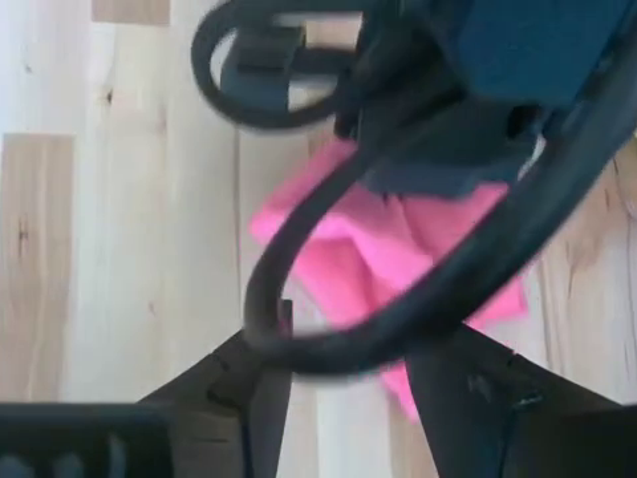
The spot at pixel (392, 247) is further than the spot at pixel (450, 426) by how much in centimeters? No need to be exact. Number only.
18
What depth would a depth sensor at the camera report for the spot at pixel (583, 392) in centimeters? No need to be exact. Number only.
6
Depth to the spot at pixel (532, 381), please. Report lengths in centimeters. No need to be exact. Number only.
6
I want to know how far the spot at pixel (145, 340) is from the camera. Report lengths in centimeters. No need to be exact. Number only.
24
How far from the camera would you say the spot at pixel (292, 436) is in centimeters? No need to be exact. Number only.
25
Estimate the distance that separates the spot at pixel (145, 340) and the spot at pixel (292, 436). Report lengths in centimeters. No need to be exact. Number only.
10
Estimate the distance that separates the spot at pixel (392, 247) and the spot at pixel (532, 381). Report lengths in centimeters. No need to be exact. Number only.
19
